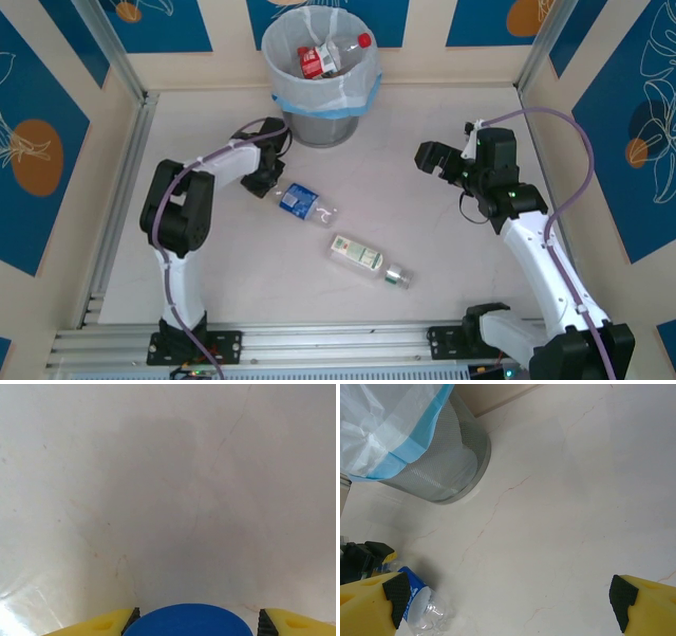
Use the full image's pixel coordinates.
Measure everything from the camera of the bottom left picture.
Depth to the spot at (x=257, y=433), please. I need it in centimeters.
9.2 centimeters
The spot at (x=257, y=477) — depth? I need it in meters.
0.095 meters
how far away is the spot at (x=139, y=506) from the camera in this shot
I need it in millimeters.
94 millimeters
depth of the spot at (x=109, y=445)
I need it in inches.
3.5 inches
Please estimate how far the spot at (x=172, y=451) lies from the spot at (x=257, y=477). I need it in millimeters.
27 millimeters
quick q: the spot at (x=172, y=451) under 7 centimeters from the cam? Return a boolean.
false
